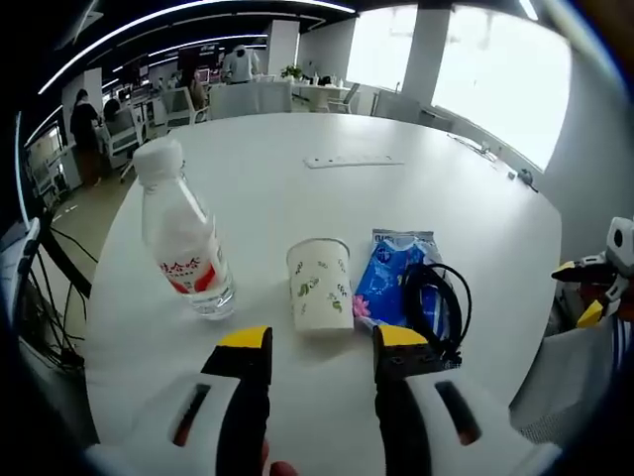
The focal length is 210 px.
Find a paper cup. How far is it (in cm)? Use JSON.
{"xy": [321, 284], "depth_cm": 16.7}
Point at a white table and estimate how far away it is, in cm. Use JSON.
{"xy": [327, 129], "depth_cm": 70.0}
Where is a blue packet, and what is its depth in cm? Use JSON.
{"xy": [389, 278], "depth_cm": 23.4}
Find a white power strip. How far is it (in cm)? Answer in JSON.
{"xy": [353, 160], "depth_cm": 50.6}
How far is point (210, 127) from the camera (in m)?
0.652
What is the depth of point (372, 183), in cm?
43.0
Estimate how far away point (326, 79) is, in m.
2.890
